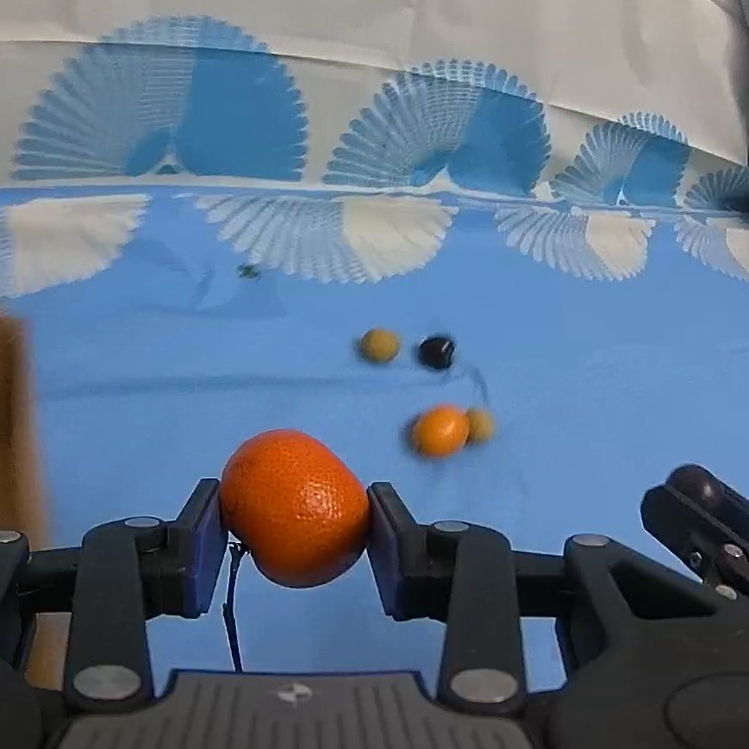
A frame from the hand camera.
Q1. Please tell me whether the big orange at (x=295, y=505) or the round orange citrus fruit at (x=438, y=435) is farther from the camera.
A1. the round orange citrus fruit

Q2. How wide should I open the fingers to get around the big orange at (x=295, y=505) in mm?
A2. 28 mm

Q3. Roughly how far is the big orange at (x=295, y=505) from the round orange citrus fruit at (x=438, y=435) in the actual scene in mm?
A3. 319 mm

